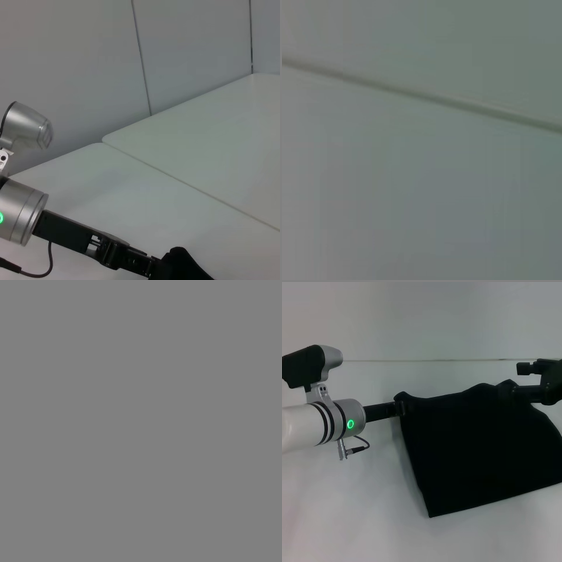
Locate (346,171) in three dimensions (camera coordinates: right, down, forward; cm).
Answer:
(-2.1, 0.9, 25.8)

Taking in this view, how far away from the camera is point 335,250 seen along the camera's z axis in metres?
0.236

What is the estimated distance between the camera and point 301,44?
0.288 m

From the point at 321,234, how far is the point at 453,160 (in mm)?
62

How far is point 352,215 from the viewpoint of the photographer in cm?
24.7

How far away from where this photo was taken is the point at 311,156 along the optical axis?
0.256 metres

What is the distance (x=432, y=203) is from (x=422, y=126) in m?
0.033

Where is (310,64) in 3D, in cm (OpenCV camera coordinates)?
(-3.5, -2.4, 28.3)

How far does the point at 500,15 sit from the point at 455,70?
54mm

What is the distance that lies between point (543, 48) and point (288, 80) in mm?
125

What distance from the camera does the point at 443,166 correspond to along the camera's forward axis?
28.0 cm

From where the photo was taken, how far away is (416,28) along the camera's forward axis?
0.324 metres

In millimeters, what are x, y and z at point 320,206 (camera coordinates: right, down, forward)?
(-27, 18, 244)

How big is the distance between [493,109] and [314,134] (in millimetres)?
76

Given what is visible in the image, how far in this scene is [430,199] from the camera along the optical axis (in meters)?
0.266

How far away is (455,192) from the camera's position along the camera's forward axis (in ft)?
0.896

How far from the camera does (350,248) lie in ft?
0.783
